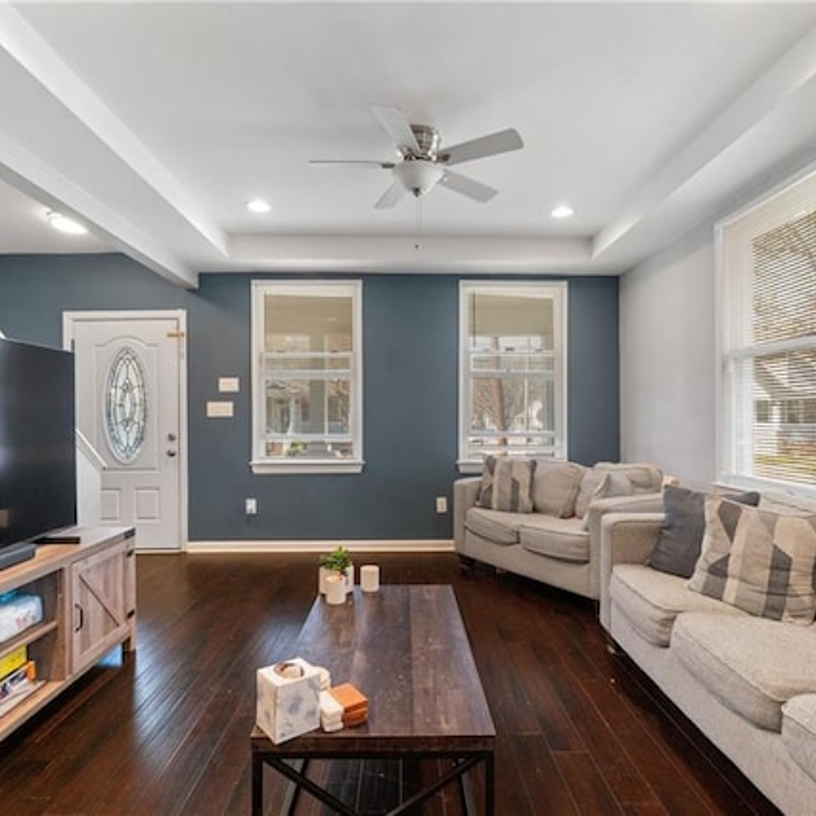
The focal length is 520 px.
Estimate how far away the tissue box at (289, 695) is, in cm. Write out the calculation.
Edges: (288, 659), (288, 741)
Real span ≈ 20.5 cm
Span in pixels = 741 - 659 = 82 px
Distance from the camera = focal length * real span / span in pixels = 520 * 20.5 / 82 = 130.0 cm
